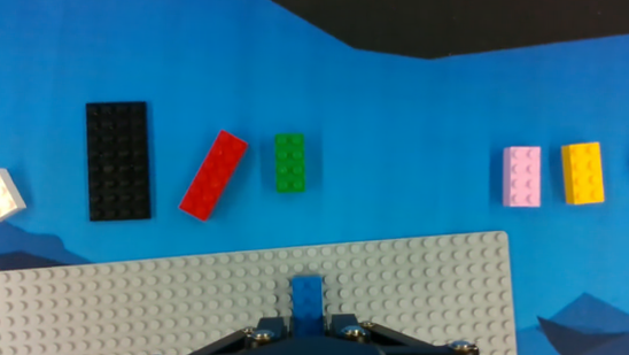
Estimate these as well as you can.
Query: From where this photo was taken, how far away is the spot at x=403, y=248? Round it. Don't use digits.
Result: Twenty-nine centimetres.
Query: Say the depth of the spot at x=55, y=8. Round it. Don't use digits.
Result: Twenty-nine centimetres.
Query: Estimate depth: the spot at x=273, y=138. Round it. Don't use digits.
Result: Twenty-nine centimetres.
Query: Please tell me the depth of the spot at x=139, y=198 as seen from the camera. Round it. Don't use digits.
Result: Twenty-eight centimetres.
